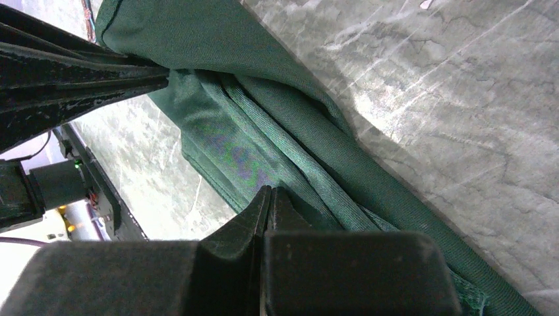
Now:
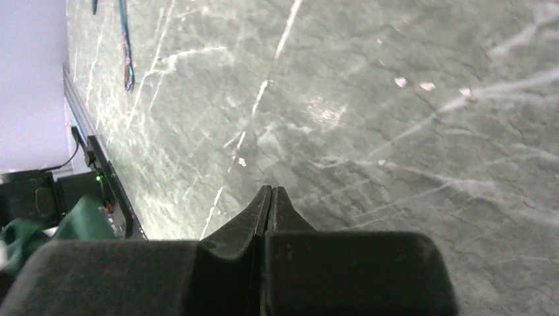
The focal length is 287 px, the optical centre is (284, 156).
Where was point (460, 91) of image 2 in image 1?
out of view
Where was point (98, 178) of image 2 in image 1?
[77, 166]
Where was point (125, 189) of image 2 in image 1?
[107, 173]
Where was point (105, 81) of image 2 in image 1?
hidden
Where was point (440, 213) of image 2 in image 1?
[527, 45]
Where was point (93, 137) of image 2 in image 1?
[68, 125]
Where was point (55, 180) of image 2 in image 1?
[27, 171]
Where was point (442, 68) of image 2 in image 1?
out of view
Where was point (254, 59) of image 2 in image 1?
out of view
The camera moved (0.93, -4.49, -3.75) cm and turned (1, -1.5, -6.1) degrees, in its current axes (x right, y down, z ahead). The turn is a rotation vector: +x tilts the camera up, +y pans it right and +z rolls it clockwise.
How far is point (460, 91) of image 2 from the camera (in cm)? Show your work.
Same point in image 1: out of view, so can't triangulate
Depth by eye ≈ 10.2 cm
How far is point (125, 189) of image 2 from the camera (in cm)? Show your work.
Same point in image 1: (107, 173)
Lens distortion: small
Without the rotation = (107, 173) rotated by (-1, 1.5, 6.1) degrees = (116, 159)
Disparity in y = 159 - 189 = -30 px
Pixels from centre = 159 - 156 = 3 px
Depth = (focal length * move down - pixels from centre * move ahead) / disparity = (287 * (-4.49) - 3 * (-3.75)) / (-30) = (-1288.63 - (-11.25)) / (-30) = -1277.38 / (-30) = 42.6 cm
